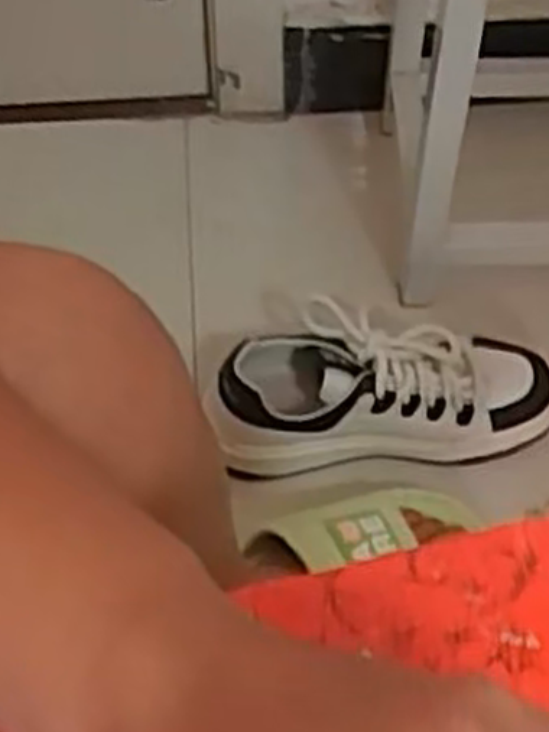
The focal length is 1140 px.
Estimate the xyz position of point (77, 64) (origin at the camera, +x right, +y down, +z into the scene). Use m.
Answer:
(-0.179, -0.273, 1.025)

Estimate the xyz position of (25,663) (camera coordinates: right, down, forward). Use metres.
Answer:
(-0.048, 0.056, 0.240)

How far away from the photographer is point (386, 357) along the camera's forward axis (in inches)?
31.16

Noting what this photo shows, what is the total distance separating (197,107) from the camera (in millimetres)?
1056

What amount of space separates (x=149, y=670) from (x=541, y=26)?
0.848 meters

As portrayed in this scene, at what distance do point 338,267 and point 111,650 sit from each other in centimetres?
86.9

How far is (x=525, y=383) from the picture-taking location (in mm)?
842

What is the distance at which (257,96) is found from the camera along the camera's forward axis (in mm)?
1039

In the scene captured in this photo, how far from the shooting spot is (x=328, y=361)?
2.669 ft

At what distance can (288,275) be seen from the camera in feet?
3.612

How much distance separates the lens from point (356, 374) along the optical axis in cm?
78.8

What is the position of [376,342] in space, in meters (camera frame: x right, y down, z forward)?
(0.070, -0.017, 0.791)

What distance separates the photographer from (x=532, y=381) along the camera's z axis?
844 millimetres

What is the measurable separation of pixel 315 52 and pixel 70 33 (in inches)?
8.62

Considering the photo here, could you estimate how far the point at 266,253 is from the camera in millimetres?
1102

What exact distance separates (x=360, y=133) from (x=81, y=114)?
260 mm
